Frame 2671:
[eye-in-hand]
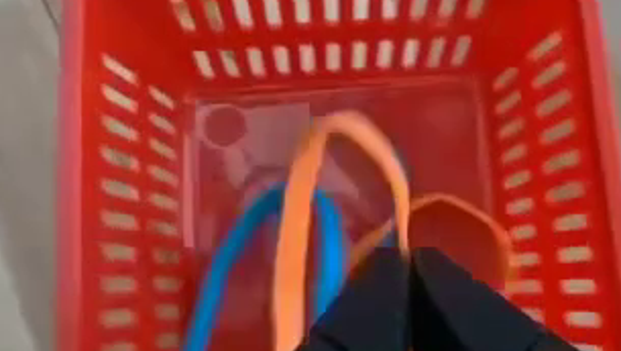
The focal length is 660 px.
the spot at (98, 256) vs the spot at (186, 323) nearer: spot at (98, 256)
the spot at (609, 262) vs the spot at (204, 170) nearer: spot at (609, 262)
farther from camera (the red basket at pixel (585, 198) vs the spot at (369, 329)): red basket at pixel (585, 198)
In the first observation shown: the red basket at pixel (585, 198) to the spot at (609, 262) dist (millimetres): 15
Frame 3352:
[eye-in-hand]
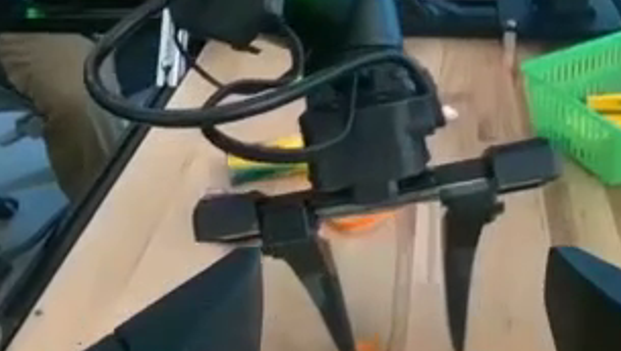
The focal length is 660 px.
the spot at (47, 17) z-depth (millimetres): 742
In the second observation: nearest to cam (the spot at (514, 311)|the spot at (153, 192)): spot at (514, 311)
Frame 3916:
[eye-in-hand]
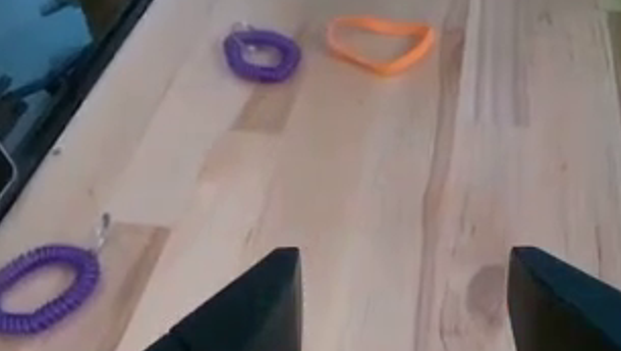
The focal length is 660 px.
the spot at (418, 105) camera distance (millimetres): 371
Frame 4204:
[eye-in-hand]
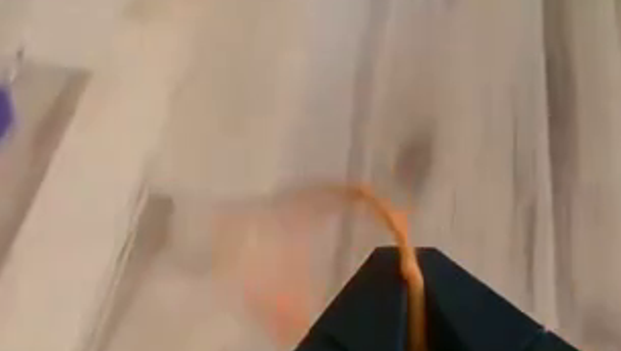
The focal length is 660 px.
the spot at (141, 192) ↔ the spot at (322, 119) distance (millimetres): 88
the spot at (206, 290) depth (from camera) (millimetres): 262
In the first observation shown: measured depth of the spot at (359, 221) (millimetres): 180
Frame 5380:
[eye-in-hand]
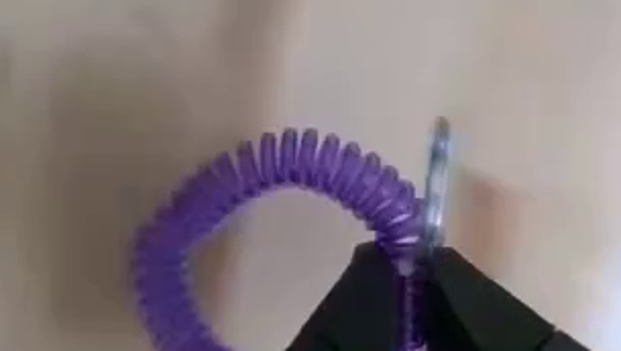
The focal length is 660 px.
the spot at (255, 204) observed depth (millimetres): 121
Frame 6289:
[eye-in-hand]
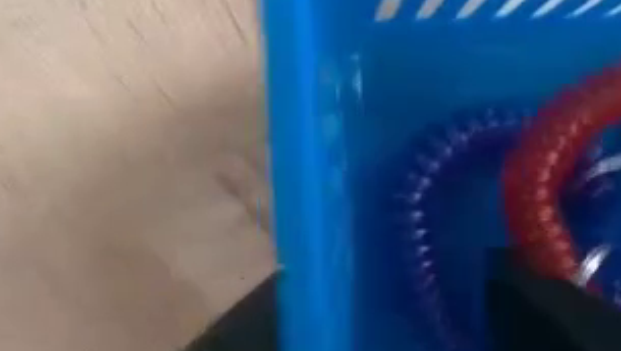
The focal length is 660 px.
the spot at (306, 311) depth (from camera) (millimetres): 69
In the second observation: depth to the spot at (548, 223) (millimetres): 432
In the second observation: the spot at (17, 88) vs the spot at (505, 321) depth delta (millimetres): 911
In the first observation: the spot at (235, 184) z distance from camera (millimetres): 186
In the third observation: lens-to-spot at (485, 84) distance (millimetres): 375
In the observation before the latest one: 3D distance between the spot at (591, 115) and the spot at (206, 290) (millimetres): 91
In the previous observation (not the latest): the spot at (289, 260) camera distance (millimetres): 124
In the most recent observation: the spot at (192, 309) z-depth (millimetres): 129
